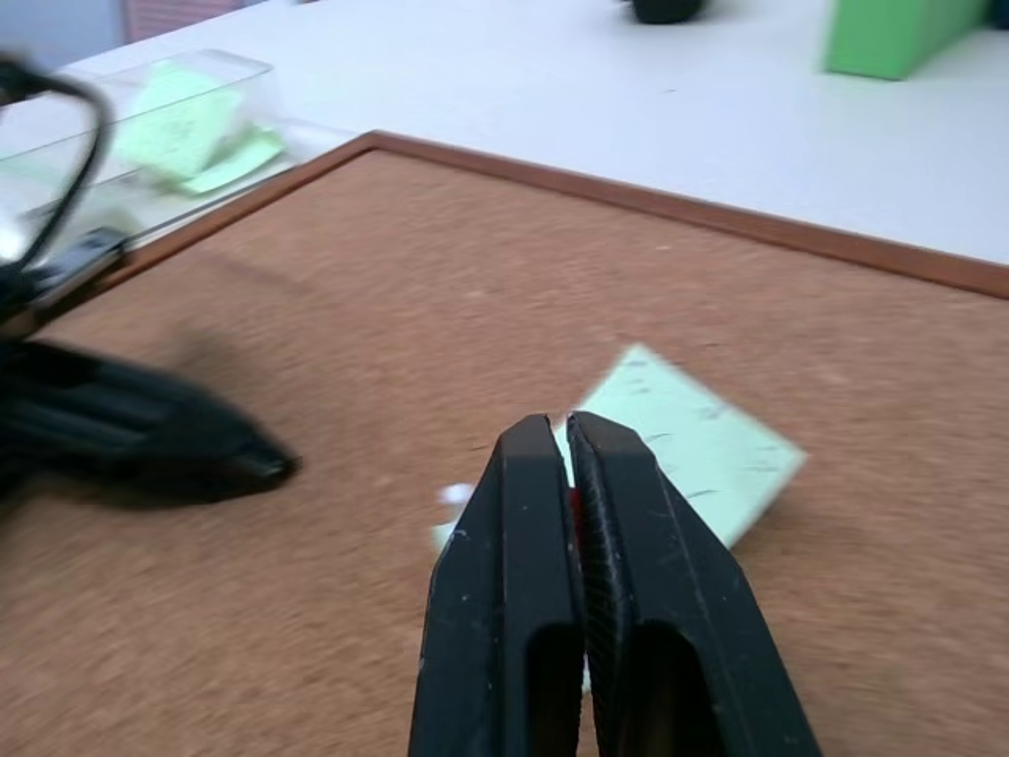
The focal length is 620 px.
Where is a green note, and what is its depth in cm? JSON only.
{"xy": [722, 458], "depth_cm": 13.0}
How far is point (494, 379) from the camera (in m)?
0.19
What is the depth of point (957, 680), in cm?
11.6
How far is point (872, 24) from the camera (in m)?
0.35
